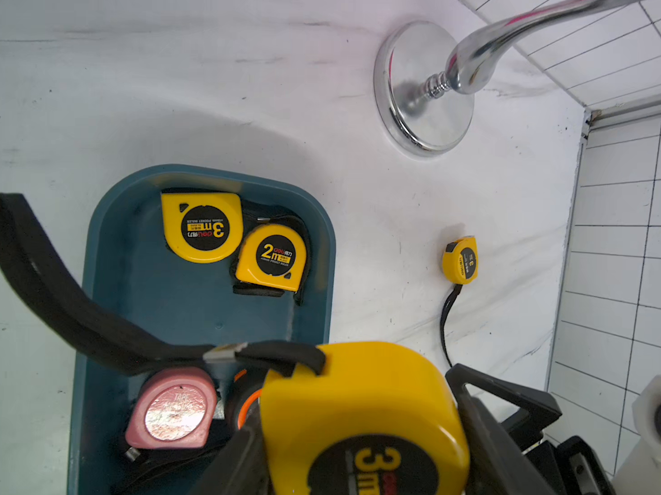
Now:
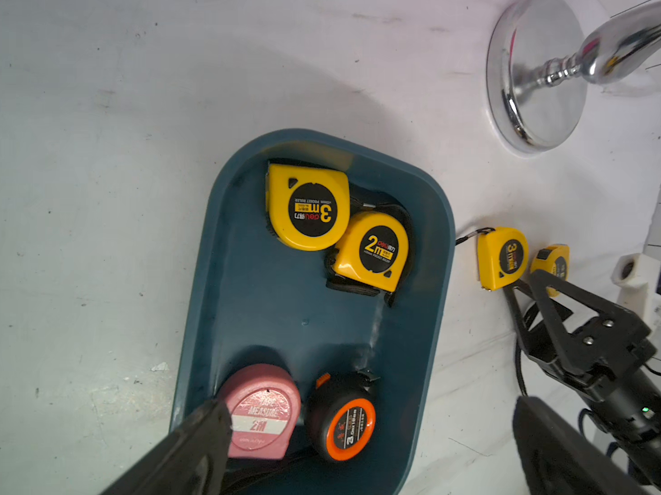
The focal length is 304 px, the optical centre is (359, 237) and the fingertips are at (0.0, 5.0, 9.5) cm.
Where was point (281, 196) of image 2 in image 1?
[173, 220]
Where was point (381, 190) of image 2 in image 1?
[278, 204]
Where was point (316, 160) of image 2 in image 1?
[206, 186]
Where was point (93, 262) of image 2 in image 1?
[9, 292]
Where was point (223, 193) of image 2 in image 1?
[102, 222]
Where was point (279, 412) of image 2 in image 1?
[195, 406]
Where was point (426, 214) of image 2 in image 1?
[312, 221]
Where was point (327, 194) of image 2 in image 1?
[219, 213]
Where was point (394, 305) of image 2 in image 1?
[302, 303]
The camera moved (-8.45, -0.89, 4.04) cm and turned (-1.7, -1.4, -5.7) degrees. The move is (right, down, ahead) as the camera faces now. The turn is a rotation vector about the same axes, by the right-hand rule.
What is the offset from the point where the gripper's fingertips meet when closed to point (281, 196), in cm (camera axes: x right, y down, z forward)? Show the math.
Match in image 1: (173, 220)
Lens distortion: small
With the camera's turn undone = (173, 220) rotated by (1.7, 1.4, 5.7) degrees = (186, 193)
Shift in x = 186 - 281 = -95 px
Pixels from centre = 186 - 359 = -173 px
Depth = (focal length * move right - pixels from centre * move ahead) / shift = (304 * (-8.45) - (-173) * 4.04) / (-95) = (-2568.8 - (-698.92)) / (-95) = -1869.88 / (-95) = 19.7 cm
Right of the camera ~ -5.1 cm
Down from the camera ~ -2.5 cm
From the fingertips = (right, down, depth) - fingertips = (-5.1, -2.5, 19.7) - (0.0, 5.0, 9.5) = (-5.1, -7.5, 10.2) cm
Between the fingers? no
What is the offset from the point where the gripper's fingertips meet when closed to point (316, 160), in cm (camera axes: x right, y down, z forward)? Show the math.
Match in image 1: (206, 186)
Lens distortion: small
With the camera's turn undone = (206, 186) rotated by (1.7, 1.4, 5.7) degrees = (220, 163)
Shift in x = 220 - 316 = -96 px
Pixels from centre = 220 - 359 = -139 px
Depth = (focal length * move right - pixels from centre * move ahead) / shift = (304 * (-8.45) - (-139) * 4.04) / (-96) = (-2568.8 - (-561.56)) / (-96) = -2007.24 / (-96) = 20.9 cm
Right of the camera ~ -3.0 cm
Down from the camera ~ -5.0 cm
From the fingertips = (right, down, depth) - fingertips = (-3.0, -5.0, 20.9) - (0.0, 5.0, 9.5) = (-3.0, -10.0, 11.4) cm
Between the fingers? no
